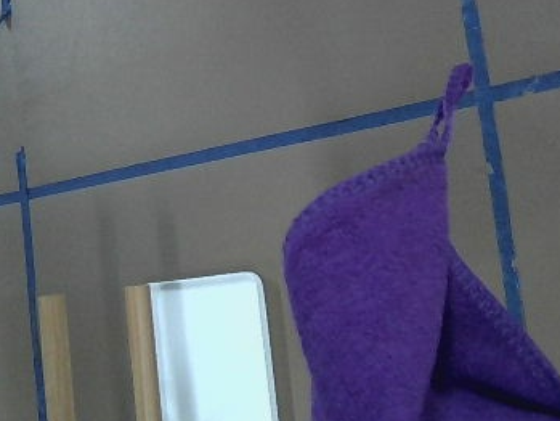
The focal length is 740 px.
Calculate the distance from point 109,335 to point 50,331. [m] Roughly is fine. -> 0.15 m
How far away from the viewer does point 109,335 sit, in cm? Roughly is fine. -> I'd say 60 cm.
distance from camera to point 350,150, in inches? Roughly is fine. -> It's 20 in away.
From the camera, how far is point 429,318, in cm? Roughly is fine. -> About 19 cm.
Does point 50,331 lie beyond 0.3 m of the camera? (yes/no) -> Yes
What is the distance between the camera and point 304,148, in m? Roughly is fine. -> That's 0.51 m.
